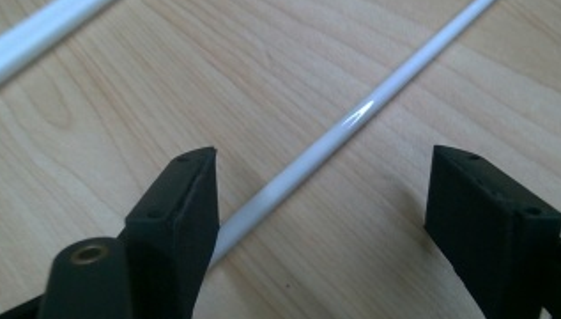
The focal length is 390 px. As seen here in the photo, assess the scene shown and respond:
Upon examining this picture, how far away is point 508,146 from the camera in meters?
0.113

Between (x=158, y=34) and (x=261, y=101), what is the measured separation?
4.5 cm

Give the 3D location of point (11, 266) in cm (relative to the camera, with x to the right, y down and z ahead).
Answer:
(-7.6, 3.0, 11.1)

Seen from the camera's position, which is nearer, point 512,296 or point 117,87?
point 512,296

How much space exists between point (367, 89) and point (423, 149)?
2.6cm

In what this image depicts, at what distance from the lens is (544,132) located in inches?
4.50

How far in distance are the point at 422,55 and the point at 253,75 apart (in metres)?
0.055

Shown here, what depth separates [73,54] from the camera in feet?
0.435

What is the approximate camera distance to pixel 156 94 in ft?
0.412

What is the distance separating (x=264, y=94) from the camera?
12.3 cm

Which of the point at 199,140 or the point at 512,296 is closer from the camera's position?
the point at 512,296

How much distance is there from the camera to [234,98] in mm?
124

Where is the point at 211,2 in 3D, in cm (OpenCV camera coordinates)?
(-2.5, -5.6, 13.6)

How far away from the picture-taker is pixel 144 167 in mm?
118

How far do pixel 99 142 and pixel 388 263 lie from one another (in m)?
0.094

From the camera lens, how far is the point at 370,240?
4.23 inches

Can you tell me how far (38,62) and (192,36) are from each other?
2.11 inches

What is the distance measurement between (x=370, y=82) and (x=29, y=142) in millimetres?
110

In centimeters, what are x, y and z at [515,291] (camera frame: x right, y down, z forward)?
(4.1, 2.3, 6.6)

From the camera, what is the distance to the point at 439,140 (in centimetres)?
11.5

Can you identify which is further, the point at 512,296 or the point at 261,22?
the point at 261,22
